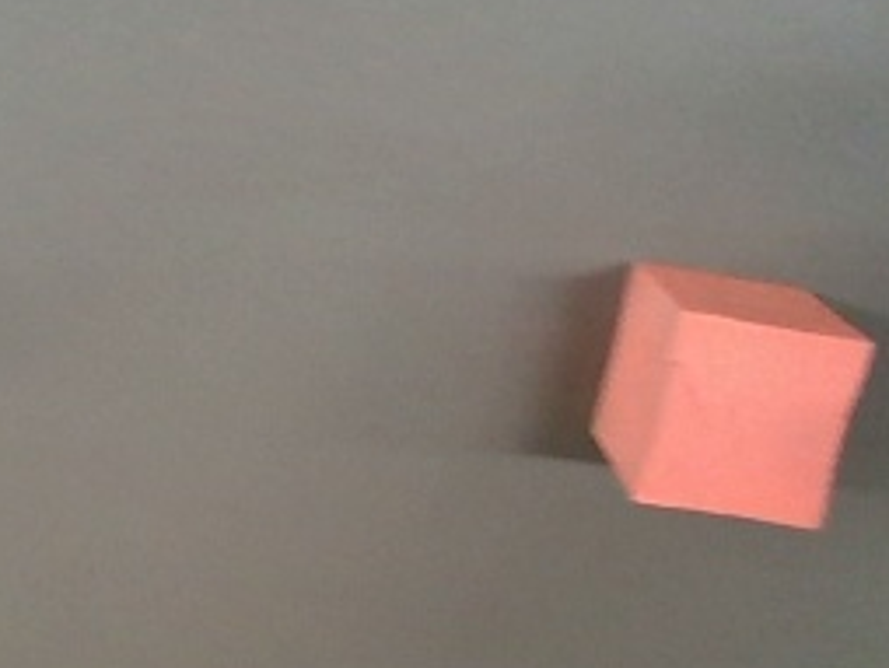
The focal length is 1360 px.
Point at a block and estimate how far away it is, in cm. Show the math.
Position in the image: (736, 379)
Endpoints: (610, 367), (848, 426)
Span in pixels = √((848 − 610)² + (426 − 367)²) = 245 px
Actual span ≈ 7.5 cm
Depth = focal length × actual span / span in pixels = 1360 × 7.5 / 245 = 41.6 cm
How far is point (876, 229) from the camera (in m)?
0.44
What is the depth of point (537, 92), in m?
0.43
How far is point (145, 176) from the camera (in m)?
0.45
